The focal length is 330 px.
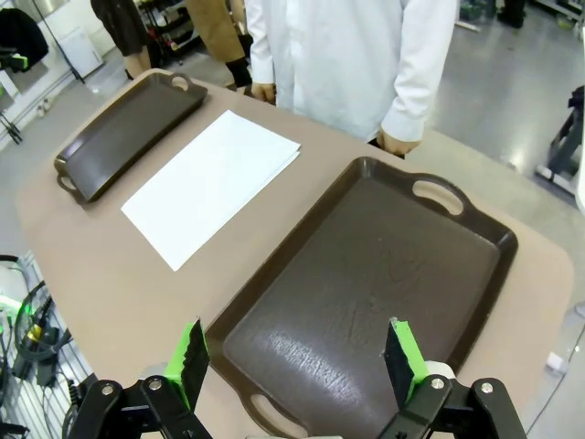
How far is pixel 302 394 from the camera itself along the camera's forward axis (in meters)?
0.369

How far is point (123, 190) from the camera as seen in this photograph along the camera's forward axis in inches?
24.54

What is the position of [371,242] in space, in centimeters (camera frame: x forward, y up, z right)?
(46.1, -2.0, 11.1)

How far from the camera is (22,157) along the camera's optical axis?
8.311 ft

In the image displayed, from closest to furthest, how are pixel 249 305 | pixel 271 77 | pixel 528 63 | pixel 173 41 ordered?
pixel 249 305 < pixel 271 77 < pixel 528 63 < pixel 173 41

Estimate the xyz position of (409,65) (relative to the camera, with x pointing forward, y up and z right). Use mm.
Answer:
(516, 293, 207)

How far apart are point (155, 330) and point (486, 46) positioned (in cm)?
293.1

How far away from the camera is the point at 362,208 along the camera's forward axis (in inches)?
19.39

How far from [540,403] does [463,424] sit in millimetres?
1422

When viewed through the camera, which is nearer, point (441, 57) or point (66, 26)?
point (441, 57)

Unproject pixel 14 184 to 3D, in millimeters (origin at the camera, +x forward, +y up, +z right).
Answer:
(2322, 429, -2674)

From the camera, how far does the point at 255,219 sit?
0.525 m

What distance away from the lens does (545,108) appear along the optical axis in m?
1.644

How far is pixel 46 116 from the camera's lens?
9.396 ft

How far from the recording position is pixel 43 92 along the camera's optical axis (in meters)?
2.919

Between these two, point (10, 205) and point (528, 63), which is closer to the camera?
point (528, 63)

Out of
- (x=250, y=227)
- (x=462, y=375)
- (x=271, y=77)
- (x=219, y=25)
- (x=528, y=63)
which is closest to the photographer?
(x=462, y=375)

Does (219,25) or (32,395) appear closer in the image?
(32,395)

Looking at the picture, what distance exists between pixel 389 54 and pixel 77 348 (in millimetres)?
911

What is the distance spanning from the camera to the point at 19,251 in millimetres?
1847

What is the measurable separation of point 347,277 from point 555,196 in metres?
1.591

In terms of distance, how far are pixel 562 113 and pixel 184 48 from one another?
3188mm

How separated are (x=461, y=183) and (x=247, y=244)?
132.9 cm
